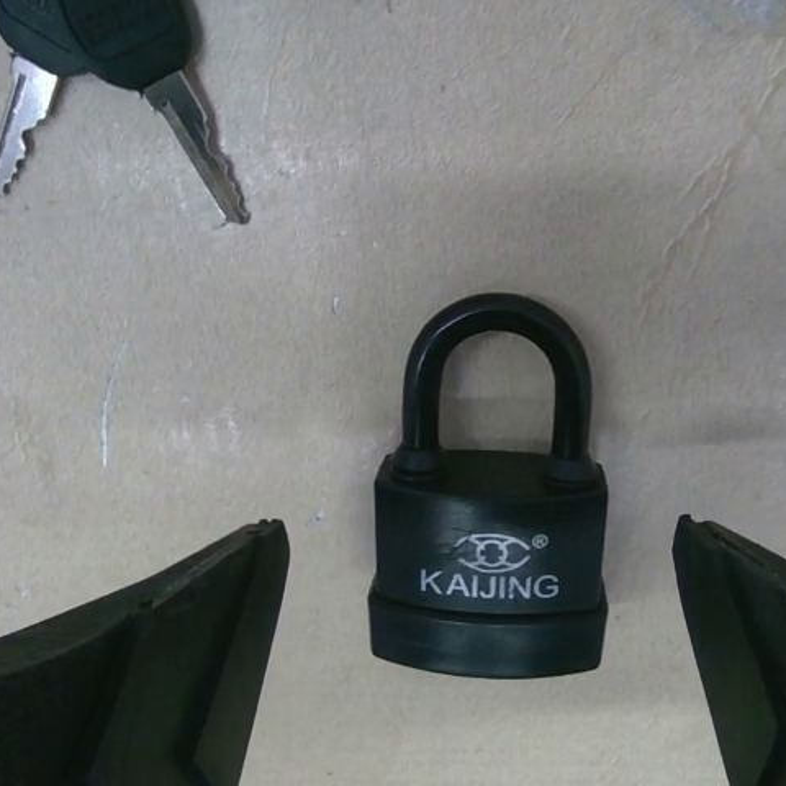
Prompt: Along the line the hand is pointing, how far ahead of the fingertips does the black padlock at column 488, row 557 lie (mm)?
Response: 9

Prompt: How far do I shift left or right to line up with the black padlock at column 488, row 557 (mm)?
Response: 2 to the right

